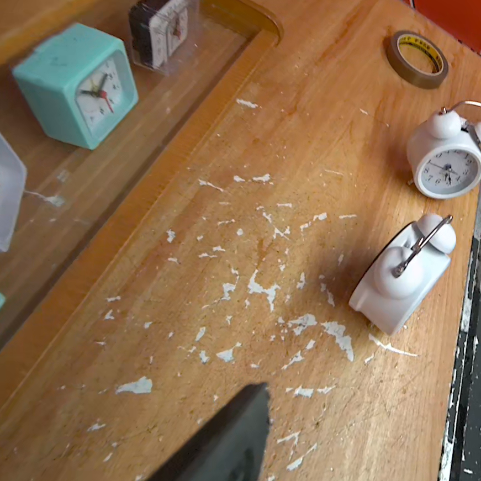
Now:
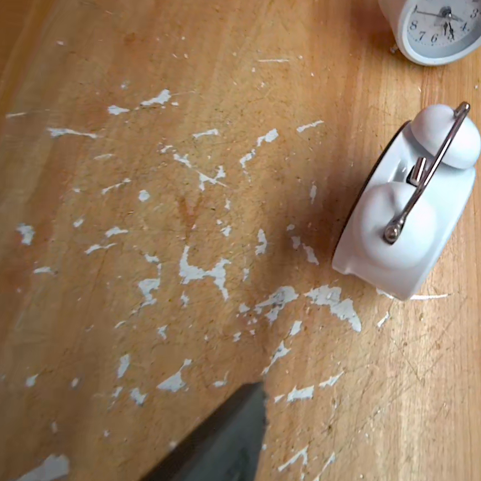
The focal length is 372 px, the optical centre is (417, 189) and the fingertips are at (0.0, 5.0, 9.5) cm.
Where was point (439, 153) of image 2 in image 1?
[430, 237]
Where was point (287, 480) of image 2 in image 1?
[281, 451]
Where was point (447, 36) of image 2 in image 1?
[446, 182]
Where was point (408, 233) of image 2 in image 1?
[407, 275]
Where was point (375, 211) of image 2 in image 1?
[390, 258]
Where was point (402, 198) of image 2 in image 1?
[407, 254]
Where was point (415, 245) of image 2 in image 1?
[409, 283]
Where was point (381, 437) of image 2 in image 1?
[351, 444]
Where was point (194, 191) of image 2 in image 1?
[269, 237]
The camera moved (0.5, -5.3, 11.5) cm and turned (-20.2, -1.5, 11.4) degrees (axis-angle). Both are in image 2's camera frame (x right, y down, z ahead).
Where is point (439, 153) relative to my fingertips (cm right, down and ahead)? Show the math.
Same point in image 1: (430, 237)
Lens distortion: small, but non-square pixels can throw off triangulation
Depth ≈ 16.2 cm
Right of the camera = (x − centre x) × depth / focal length = (439 − 417) × 16.2 / 372 = 1.0 cm
Down from the camera = (y − centre y) × depth / focal length = (153 − 189) × 16.2 / 372 = -1.6 cm
Offset = (right, down, depth) − fingertips = (1.0, -1.6, 16.2) − (0.0, 5.0, 9.5) = (1.0, -6.6, 6.7) cm
Between the fingers? no
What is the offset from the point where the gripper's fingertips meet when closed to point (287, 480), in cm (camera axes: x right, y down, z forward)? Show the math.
Same point in image 1: (281, 451)
Lens distortion: small
With the camera's turn undone = (281, 451) rotated by (20.2, 1.5, -11.4) degrees = (346, 304)
Disparity in y = 304 − 480 = -176 px
Pixels from centre = 304 − 189 = 115 px
Depth = (focal length × move down − pixels from centre × move ahead) / disparity = (372 × (-5.3) − 115 × 11.5) / (-176) = (-1971.6 − 1322.5) / (-176) = -3294.1 / (-176) = 18.7 cm
Right of the camera ≈ -6.6 cm
Down from the camera ≈ 13.7 cm
Offset = (right, down, depth) − fingertips = (-6.6, 13.7, 18.7) − (0.0, 5.0, 9.5) = (-6.6, 8.7, 9.2) cm
Between the fingers? no
